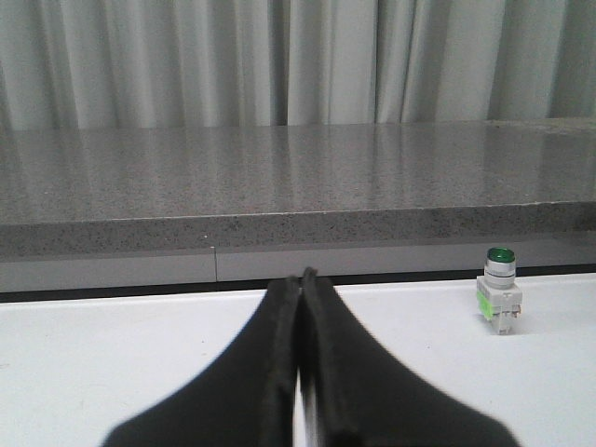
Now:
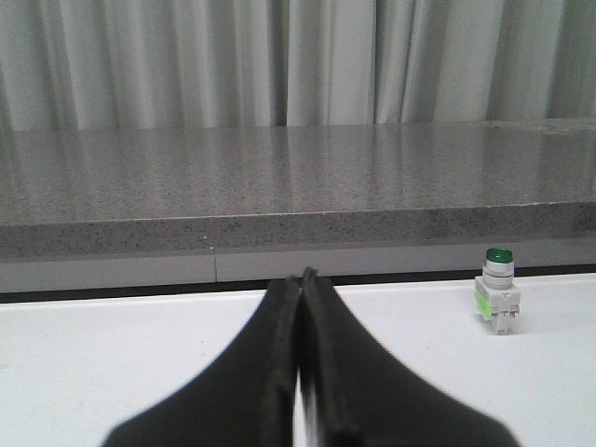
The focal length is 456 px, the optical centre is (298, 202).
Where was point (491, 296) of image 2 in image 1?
[492, 296]
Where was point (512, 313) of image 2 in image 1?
[514, 313]
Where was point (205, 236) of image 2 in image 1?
[205, 235]
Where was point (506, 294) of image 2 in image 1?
[507, 294]
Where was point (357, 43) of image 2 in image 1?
[358, 42]
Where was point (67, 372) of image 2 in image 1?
[67, 371]
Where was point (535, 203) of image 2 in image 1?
[537, 202]
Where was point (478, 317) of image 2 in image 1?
[479, 316]
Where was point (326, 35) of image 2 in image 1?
[327, 35]
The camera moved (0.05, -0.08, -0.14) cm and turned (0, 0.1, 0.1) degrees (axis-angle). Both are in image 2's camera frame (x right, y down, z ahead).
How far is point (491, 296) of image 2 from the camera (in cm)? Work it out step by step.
In image 1: (492, 296)
Lens distortion: small
Corrected for the turn = (492, 296) rotated by (0, -0.1, -0.1) degrees = (491, 296)
Disparity in x = 491 - 491 = 0 px, too small to triangulate
Estimated depth ≈ 43.7 cm
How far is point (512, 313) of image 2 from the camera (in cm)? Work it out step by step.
In image 1: (514, 313)
Lens distortion: small
Corrected for the turn = (514, 313) rotated by (0, -0.1, -0.1) degrees = (513, 313)
Disparity in x = 513 - 512 = 1 px, too small to triangulate
Estimated depth ≈ 44.1 cm
